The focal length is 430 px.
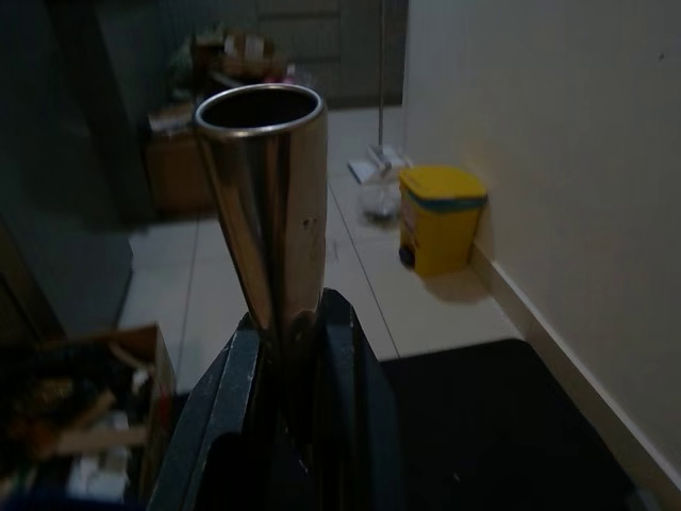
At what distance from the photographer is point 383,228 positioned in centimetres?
153.7

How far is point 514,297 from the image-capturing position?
1126 millimetres

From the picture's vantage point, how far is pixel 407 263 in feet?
4.421

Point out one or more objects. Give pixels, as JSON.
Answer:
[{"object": "yellow bin", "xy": [443, 218]}]

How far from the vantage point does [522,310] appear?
1.088 metres

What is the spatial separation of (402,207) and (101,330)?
2.888 ft

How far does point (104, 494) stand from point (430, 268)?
0.950 meters

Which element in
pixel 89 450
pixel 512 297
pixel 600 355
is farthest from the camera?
pixel 512 297

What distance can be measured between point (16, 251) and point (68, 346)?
0.680ft

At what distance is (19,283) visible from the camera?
82.0cm

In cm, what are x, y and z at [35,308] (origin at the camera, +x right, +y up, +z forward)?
(-61.4, -12.0, 85.0)

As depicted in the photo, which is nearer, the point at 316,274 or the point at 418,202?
the point at 316,274

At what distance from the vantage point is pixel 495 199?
117.3 centimetres

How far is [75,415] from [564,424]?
94.7cm

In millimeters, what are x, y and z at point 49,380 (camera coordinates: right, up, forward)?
(-515, -232, 746)

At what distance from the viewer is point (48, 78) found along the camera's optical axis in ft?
3.111

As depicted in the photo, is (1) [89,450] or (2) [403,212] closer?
(1) [89,450]

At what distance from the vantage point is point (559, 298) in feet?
3.154
